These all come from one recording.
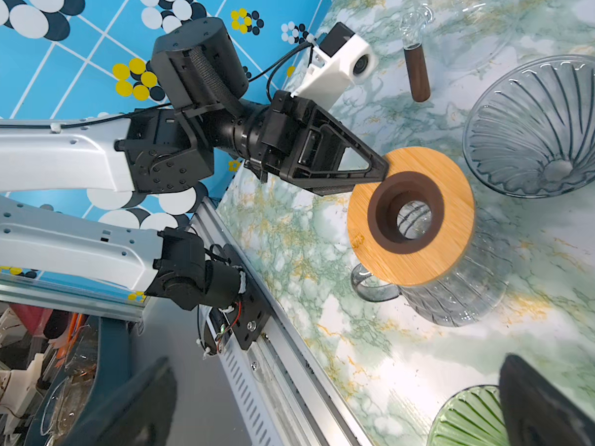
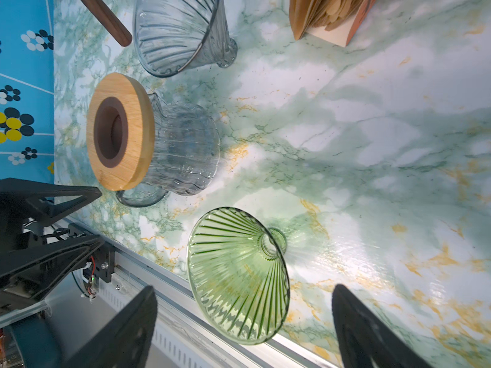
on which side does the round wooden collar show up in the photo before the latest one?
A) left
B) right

B

